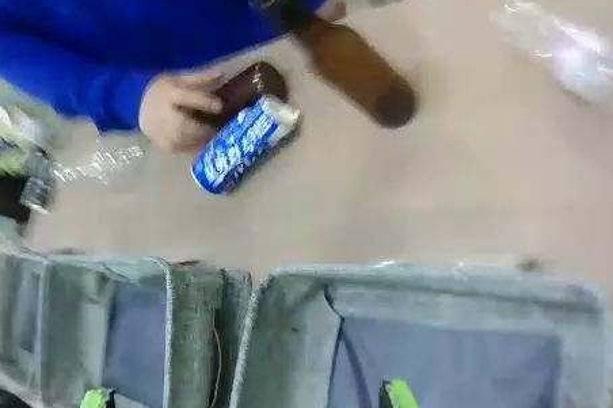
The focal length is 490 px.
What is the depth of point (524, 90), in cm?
35.4
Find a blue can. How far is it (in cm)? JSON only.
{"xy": [266, 122], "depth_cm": 51.2}
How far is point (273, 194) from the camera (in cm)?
54.2
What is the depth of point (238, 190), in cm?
58.4
